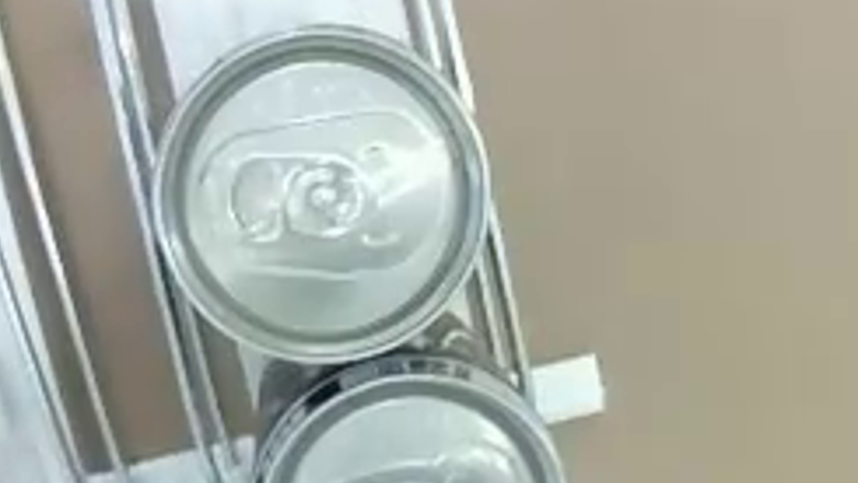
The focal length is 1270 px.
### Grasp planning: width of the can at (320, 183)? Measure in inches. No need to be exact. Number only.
2

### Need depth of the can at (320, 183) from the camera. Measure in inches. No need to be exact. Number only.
8

